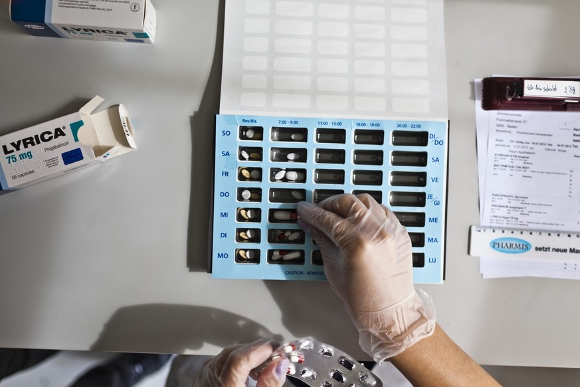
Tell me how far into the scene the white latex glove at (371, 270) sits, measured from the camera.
374 millimeters
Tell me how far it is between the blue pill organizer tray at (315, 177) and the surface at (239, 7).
178 millimeters
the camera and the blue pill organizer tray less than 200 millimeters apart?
No
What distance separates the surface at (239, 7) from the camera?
435 millimeters
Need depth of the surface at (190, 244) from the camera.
434 millimeters
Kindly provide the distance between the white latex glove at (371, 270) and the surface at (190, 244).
173 millimeters
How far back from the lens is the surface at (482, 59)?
447 millimeters
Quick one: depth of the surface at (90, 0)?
405 millimeters
